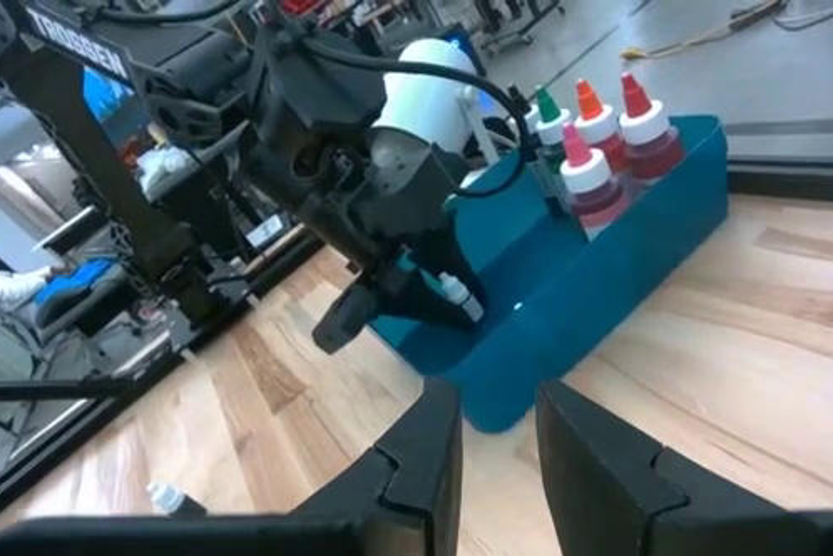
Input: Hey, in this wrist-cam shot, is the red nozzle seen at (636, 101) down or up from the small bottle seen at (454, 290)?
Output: up
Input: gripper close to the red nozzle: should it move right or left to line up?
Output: right
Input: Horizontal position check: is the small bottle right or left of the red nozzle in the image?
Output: left
